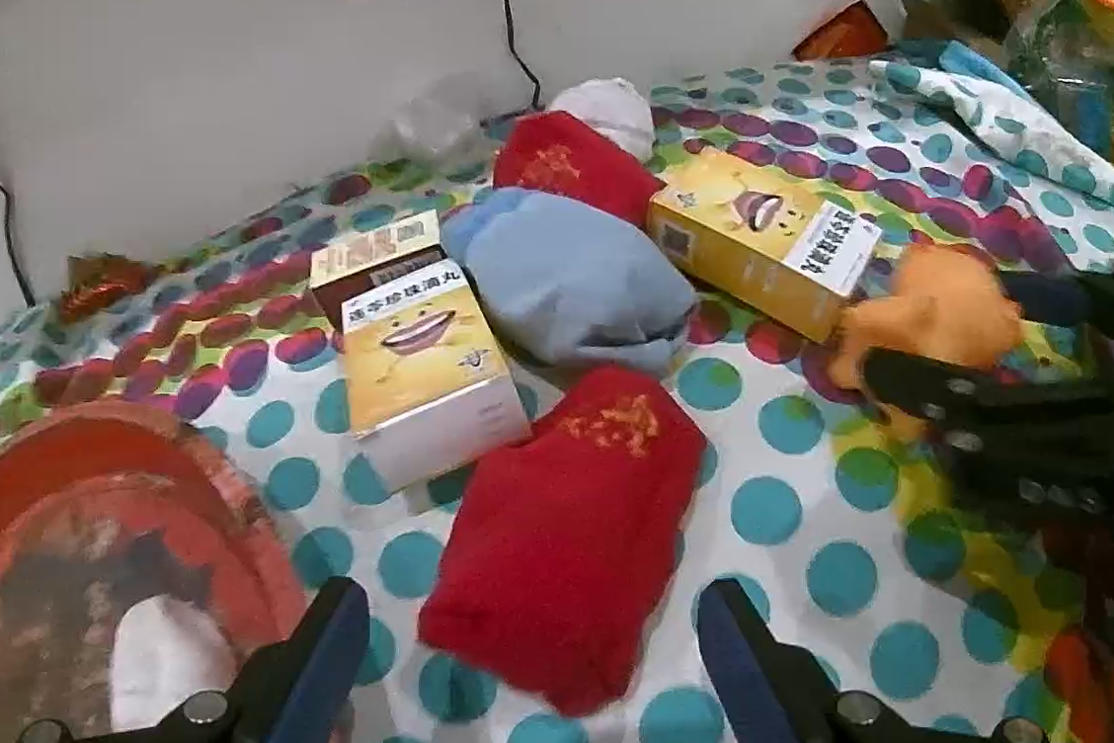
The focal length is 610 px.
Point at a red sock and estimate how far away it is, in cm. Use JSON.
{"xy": [554, 570], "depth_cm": 13.8}
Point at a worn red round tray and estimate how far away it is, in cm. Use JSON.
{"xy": [105, 508], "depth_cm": 22.9}
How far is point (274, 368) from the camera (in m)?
0.256
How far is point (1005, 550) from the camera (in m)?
0.153
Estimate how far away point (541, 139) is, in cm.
23.6
